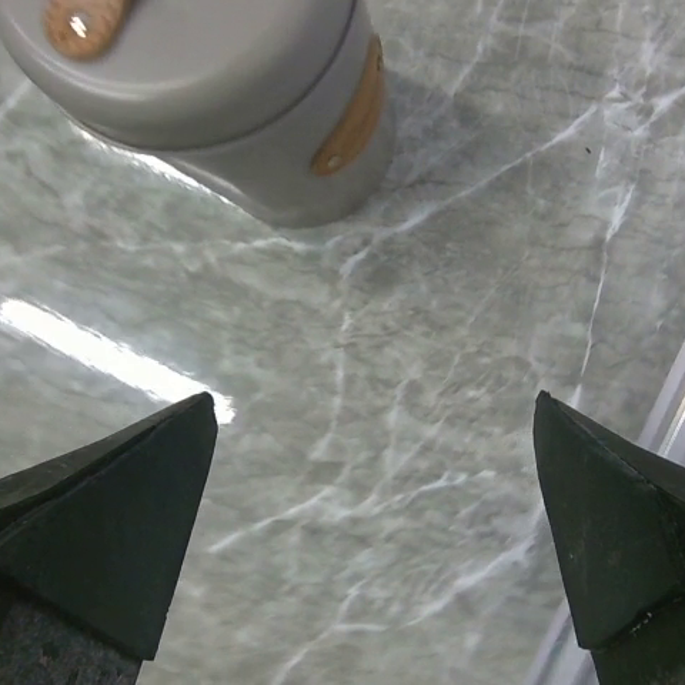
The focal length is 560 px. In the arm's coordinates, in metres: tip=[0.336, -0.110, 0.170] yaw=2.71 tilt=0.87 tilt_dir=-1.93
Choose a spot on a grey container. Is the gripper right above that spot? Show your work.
Grey container: at (257, 96)
Spot straight below the gripper: (411, 371)
Error right in the picture ≈ -0.033 m
Error up in the picture ≈ 0.087 m
Picture right, in the arm's axes = (cos(yaw), sin(yaw)) = (cos(2.71), sin(2.71)) = (-0.908, 0.418)
Picture up, in the arm's axes = (-sin(yaw), cos(yaw)) = (-0.418, -0.908)
Move = error right * picture right + error up * picture up = -0.033 * (-0.908, 0.418) + 0.087 * (-0.418, -0.908) = (-0.006, -0.093) m
Target = tip + move = (0.336, -0.110) + (-0.006, -0.093) = (0.330, -0.203) m
Length of the move = sqrt((-0.006)^2 + (-0.093)^2) = 0.093 m
Lined up (within 0.02 m)? 0.093 >= 0.02, so no
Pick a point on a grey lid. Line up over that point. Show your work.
Grey lid: at (197, 72)
Spot straight below the gripper: (411, 371)
Error right in the picture ≈ -0.046 m
Error up in the picture ≈ 0.090 m
Picture right, in the arm's axes = (cos(yaw), sin(yaw)) = (cos(2.71), sin(2.71)) = (-0.908, 0.418)
Picture up, in the arm's axes = (-sin(yaw), cos(yaw)) = (-0.418, -0.908)
Move = error right * picture right + error up * picture up = -0.046 * (-0.908, 0.418) + 0.090 * (-0.418, -0.908) = (0.004, -0.101) m
Target = tip + move = (0.336, -0.110) + (0.004, -0.101) = (0.340, -0.211) m
Length of the move = sqrt(0.004^2 + (-0.101)^2) = 0.101 m
Lined up already (within 0.02 m)? 0.101 >= 0.02, so no
